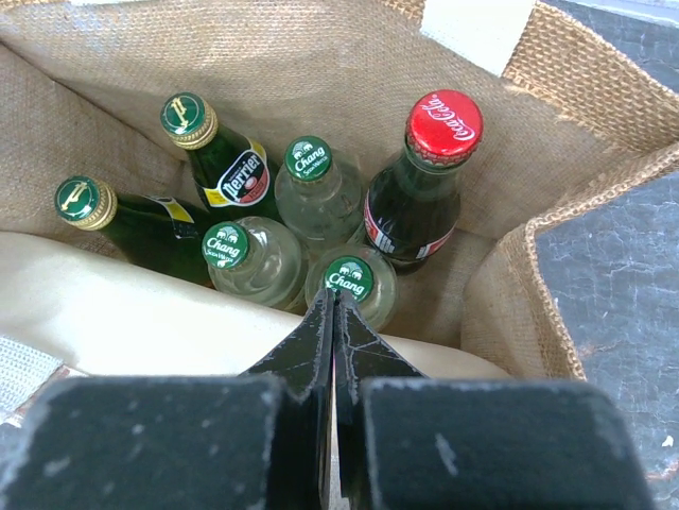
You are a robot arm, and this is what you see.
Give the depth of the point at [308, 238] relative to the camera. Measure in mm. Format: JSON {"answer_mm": 289}
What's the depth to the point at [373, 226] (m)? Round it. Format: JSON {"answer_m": 0.25}
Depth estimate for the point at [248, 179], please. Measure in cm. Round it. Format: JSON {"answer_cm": 28}
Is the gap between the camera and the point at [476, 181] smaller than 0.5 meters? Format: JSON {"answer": true}
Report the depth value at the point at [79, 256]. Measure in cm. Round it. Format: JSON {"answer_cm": 24}
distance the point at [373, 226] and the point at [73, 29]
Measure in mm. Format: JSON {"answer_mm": 181}
